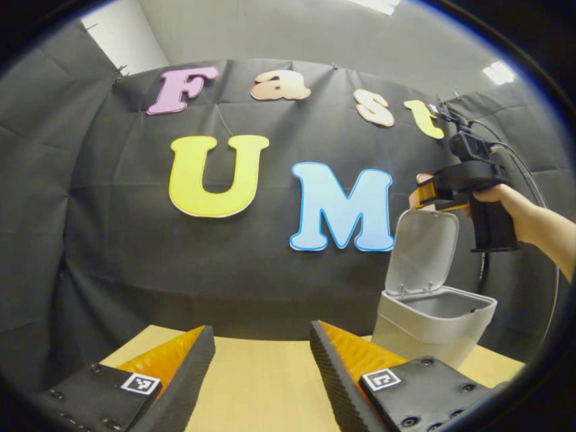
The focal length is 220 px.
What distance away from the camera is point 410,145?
71.7 centimetres

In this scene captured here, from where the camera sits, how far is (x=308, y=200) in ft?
2.095

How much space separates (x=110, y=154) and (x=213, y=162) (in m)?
0.435

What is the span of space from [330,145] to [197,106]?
50.4cm

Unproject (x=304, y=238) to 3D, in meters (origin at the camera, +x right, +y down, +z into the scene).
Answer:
(0.048, 0.073, 0.629)

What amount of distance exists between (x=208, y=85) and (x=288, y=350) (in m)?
1.108

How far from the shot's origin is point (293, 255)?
0.637 meters

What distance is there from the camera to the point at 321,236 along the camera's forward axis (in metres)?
0.638

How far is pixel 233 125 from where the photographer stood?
2.166 ft

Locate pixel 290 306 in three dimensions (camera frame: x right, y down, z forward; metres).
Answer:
(0.014, 0.324, 0.625)

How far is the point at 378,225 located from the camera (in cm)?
66.4

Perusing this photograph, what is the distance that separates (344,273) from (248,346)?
0.407 m

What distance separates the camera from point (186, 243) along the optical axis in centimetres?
59.2

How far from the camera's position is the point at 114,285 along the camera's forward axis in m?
0.541
